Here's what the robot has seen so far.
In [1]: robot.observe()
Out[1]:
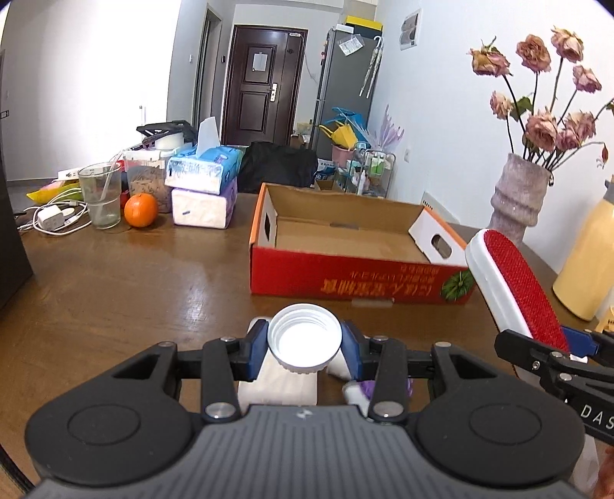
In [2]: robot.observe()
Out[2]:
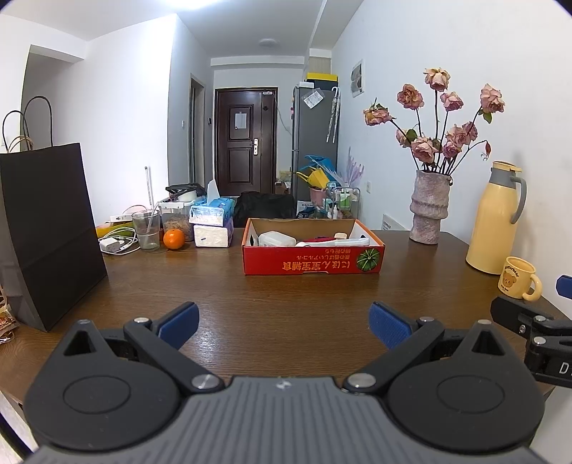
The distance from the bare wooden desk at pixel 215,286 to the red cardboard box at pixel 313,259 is 22.1cm.
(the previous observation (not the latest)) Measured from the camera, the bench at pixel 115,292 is 30.4cm away.
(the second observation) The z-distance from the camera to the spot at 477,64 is 67.0cm.
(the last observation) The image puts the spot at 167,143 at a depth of 262.7cm.
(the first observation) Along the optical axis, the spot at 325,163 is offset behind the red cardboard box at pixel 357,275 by 253.4cm.
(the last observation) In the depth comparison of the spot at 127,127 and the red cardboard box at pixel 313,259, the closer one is the red cardboard box at pixel 313,259.
